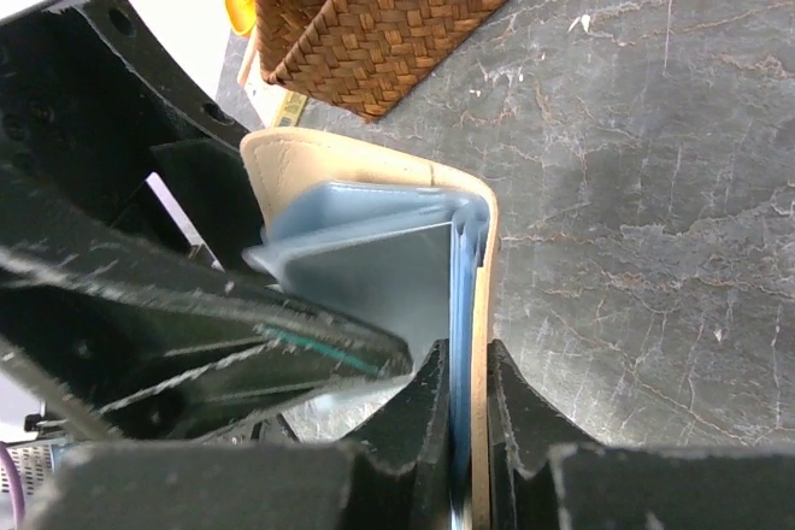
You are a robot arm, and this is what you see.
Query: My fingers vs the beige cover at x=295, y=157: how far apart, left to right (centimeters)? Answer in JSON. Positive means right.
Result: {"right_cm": -4.9}
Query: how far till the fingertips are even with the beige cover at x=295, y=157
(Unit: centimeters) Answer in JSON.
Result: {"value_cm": 4.0}
